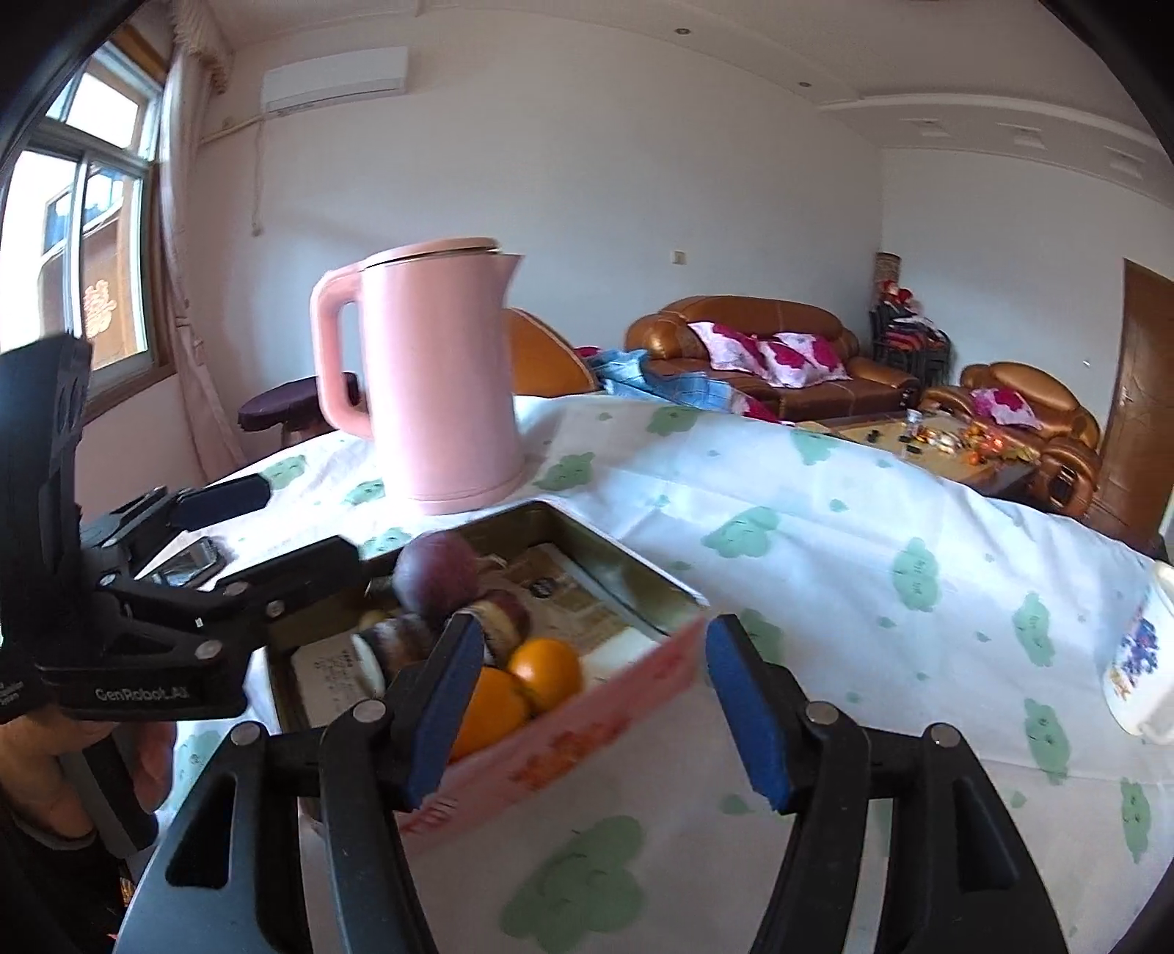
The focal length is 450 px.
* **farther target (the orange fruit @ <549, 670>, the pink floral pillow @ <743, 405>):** pink floral pillow
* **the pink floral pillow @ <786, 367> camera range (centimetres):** 236.8
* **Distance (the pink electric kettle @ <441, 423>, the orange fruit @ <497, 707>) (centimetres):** 26.1
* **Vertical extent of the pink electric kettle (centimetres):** 21.0
